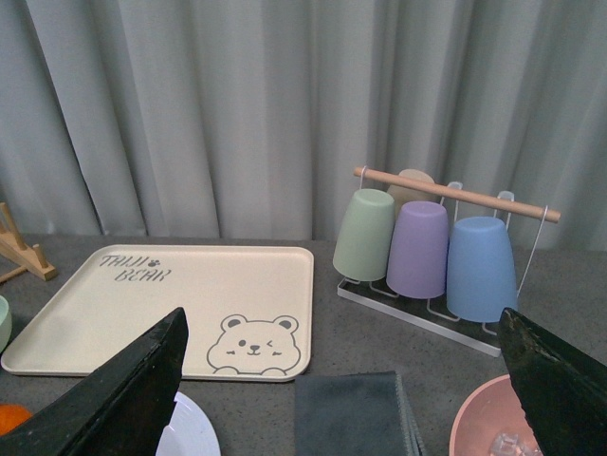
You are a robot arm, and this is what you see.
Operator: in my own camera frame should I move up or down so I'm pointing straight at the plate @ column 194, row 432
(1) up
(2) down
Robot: (2)
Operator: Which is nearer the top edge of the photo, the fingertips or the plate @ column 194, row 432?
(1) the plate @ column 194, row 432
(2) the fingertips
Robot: (2)
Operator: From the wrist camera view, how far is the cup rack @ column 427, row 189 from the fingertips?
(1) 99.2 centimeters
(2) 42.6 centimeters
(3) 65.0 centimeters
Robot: (2)
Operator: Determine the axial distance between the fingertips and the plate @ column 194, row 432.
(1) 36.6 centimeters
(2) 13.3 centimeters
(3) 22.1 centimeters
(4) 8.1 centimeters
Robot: (2)
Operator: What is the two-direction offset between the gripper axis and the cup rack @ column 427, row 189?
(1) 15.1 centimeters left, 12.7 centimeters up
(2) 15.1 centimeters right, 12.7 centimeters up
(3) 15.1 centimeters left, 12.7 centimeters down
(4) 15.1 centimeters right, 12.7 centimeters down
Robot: (4)
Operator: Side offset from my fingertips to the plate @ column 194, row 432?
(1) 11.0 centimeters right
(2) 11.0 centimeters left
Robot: (2)
